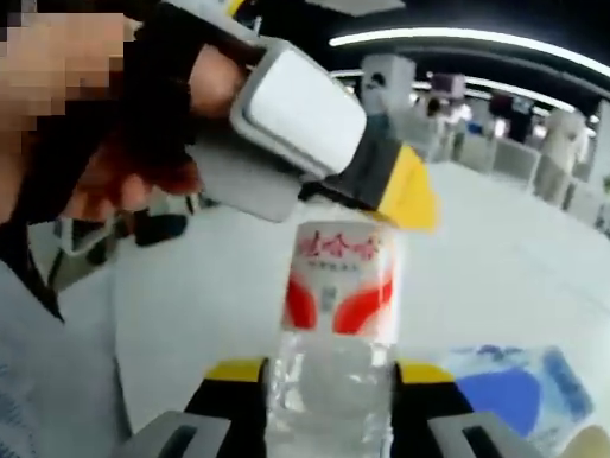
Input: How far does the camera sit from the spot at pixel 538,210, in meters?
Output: 0.529 meters.
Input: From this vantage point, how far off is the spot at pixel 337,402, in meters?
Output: 0.074 meters.
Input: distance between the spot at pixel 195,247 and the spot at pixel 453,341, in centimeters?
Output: 35.5 centimeters.
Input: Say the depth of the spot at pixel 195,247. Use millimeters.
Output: 351 millimeters.
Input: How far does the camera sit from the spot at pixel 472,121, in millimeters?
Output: 3323 millimeters.
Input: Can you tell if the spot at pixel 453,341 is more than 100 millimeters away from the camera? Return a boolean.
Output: True
